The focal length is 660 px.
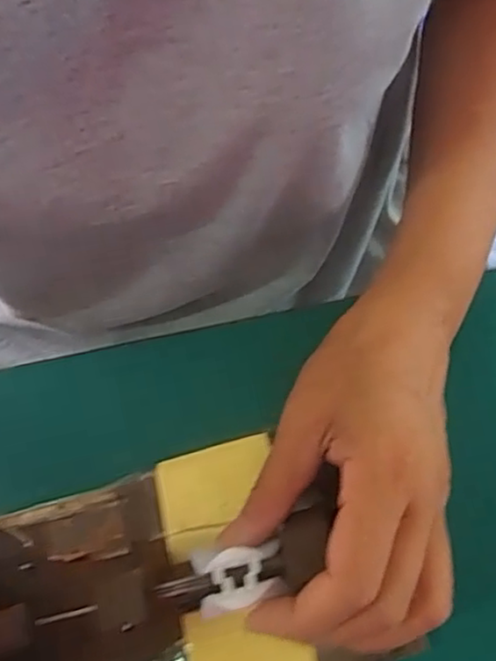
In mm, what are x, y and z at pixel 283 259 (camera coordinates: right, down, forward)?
(22, -36, 347)

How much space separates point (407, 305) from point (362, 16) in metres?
0.109

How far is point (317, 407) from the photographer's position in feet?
0.836

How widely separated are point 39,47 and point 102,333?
0.697 feet

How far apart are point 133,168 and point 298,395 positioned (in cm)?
10.5

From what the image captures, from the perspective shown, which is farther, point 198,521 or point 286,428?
point 198,521

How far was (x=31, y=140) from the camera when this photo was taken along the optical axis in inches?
9.24

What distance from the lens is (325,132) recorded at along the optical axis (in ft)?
0.787

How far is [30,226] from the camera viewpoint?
0.264 m

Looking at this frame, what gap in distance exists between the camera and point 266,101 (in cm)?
22.8

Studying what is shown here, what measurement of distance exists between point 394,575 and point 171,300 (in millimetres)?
205

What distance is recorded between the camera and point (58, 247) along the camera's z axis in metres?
0.287

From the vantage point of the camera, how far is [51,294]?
33.5cm

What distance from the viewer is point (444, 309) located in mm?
275

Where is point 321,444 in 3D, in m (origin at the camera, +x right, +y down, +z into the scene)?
(0.031, 0.046, 0.253)

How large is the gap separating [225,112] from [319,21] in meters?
0.044

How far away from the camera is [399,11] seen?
0.220 m

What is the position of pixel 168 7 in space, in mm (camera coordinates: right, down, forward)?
(-21, -97, 213)

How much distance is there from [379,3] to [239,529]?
0.191m
